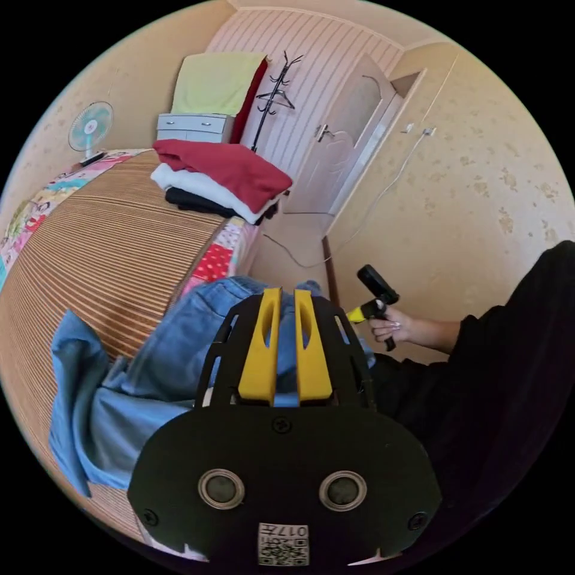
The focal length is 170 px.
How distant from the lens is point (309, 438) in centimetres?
4.2

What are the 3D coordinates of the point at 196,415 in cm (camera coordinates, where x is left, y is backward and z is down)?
(3.3, -4.5, 4.3)

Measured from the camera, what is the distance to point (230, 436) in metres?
0.04

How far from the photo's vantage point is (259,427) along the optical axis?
1.76 inches

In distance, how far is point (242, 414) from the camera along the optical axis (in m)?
0.05

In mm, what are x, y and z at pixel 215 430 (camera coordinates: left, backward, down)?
(25, -42, 45)

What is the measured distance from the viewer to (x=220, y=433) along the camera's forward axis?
0.04 metres

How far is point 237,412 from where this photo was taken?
0.158 feet

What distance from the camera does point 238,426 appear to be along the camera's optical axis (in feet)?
0.14

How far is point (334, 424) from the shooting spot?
0.04 m

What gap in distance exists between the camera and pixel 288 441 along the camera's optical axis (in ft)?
0.14

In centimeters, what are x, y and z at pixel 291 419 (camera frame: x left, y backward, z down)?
(0.0, -4.7, 4.2)
